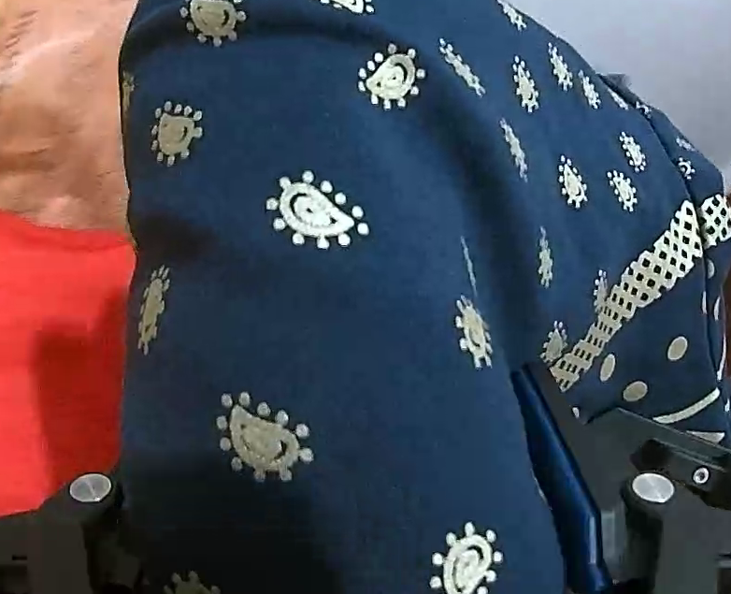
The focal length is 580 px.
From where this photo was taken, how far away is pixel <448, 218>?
roughly 8.9 centimetres
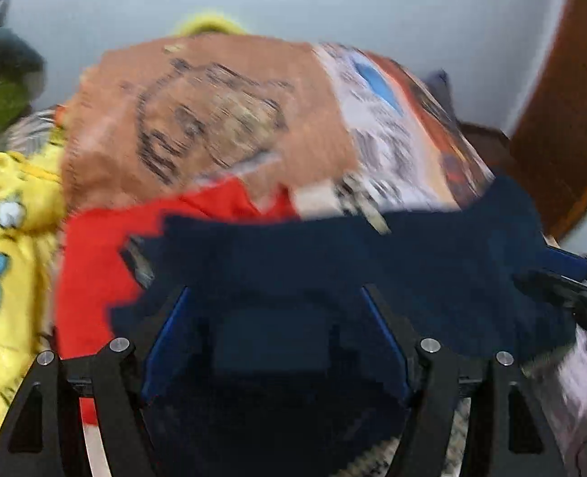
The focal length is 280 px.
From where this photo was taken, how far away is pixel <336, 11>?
roughly 80.3 centimetres
